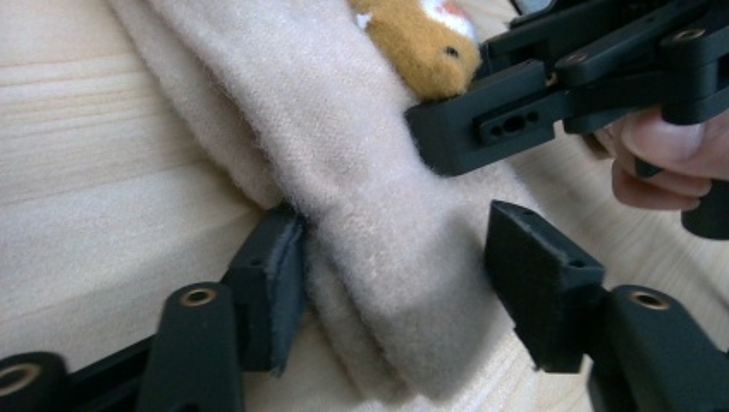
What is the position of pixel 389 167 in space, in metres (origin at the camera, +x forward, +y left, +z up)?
(0.104, -0.007, 0.011)

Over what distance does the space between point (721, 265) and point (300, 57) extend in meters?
0.313

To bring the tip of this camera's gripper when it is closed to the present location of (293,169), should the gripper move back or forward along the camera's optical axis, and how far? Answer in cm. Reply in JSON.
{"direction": "back", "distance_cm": 3.1}

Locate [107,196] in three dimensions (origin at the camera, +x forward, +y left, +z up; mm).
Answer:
(93, 65, 2)

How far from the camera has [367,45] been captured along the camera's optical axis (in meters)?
0.111

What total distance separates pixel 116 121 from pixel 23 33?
0.108 ft

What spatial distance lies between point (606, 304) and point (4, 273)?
120 mm

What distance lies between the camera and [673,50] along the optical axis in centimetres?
8.4

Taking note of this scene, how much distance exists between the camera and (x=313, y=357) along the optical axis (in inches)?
3.95

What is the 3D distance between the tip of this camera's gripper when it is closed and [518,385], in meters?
0.071

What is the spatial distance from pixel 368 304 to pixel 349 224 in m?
0.021

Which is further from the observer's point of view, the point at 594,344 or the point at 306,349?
the point at 306,349

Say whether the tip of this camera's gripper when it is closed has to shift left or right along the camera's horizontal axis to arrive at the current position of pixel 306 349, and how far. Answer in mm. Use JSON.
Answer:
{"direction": "left", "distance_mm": 25}

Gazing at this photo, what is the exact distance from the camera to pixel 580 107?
0.325 feet

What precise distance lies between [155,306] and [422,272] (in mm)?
67

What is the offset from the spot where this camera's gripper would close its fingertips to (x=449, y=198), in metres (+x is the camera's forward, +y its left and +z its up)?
(0.003, -0.017, 0.010)

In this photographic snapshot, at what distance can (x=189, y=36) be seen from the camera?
3.80 inches

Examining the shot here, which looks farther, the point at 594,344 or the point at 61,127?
the point at 61,127

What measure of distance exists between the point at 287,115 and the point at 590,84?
7.8 cm

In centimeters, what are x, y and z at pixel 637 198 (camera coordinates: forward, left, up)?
(15.4, -11.3, 0.3)

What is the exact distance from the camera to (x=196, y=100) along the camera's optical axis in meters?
0.104

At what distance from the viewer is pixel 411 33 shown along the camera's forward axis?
0.365ft

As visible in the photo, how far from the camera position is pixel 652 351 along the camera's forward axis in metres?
0.054

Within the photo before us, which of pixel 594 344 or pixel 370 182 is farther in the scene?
pixel 370 182

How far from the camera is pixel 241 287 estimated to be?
0.064 m
